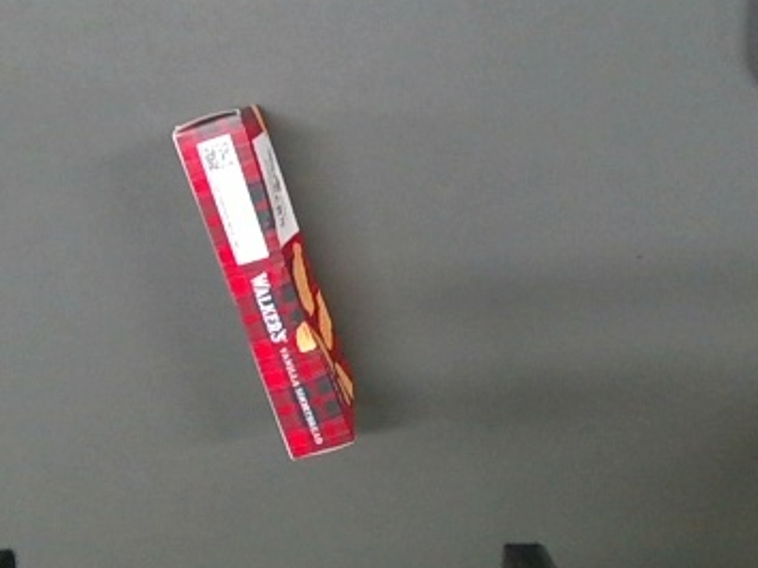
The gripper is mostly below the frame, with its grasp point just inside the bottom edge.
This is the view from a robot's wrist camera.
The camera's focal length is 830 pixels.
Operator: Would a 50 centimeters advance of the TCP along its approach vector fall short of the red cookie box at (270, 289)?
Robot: No
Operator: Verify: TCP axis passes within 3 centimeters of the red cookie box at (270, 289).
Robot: Yes
